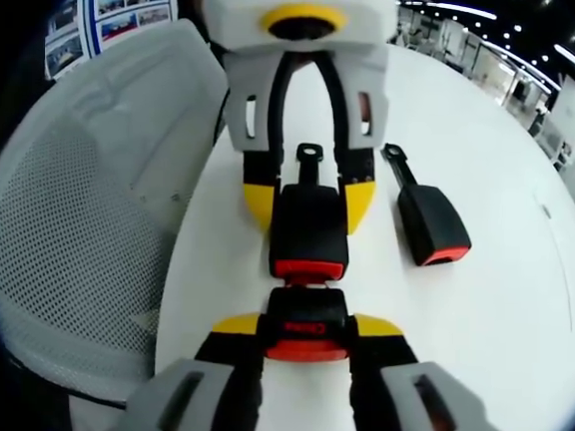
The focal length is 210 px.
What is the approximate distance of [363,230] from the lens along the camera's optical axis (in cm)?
16.8

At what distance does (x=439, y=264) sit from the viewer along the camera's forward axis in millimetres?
145

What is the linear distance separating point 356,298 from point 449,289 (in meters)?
0.087

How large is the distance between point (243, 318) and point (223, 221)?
10.1 centimetres

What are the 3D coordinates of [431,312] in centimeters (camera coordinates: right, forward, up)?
(11.1, 12.3, -7.5)

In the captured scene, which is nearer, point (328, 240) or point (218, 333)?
point (218, 333)

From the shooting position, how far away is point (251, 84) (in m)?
0.101

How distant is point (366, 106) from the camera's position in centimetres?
10.7

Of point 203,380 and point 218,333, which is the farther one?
point 218,333

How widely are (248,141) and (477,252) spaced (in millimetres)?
231

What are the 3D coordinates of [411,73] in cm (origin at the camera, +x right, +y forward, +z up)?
(40.0, 49.2, 48.1)

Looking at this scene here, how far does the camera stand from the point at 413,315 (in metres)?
0.124

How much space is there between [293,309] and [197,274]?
0.083 m

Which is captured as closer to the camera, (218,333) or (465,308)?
(218,333)

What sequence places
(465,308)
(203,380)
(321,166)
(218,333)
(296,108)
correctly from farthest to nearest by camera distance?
(296,108) > (321,166) > (465,308) > (218,333) > (203,380)

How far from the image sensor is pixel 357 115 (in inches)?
4.25

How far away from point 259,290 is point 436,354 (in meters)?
0.147

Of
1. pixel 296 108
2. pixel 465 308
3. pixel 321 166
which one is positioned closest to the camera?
pixel 465 308

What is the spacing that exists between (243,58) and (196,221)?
140mm

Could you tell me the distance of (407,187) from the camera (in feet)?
0.546

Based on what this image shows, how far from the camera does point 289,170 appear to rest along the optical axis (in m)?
0.211

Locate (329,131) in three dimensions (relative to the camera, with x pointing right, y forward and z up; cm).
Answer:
(5.3, 25.3, 10.9)

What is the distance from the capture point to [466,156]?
23.5 cm
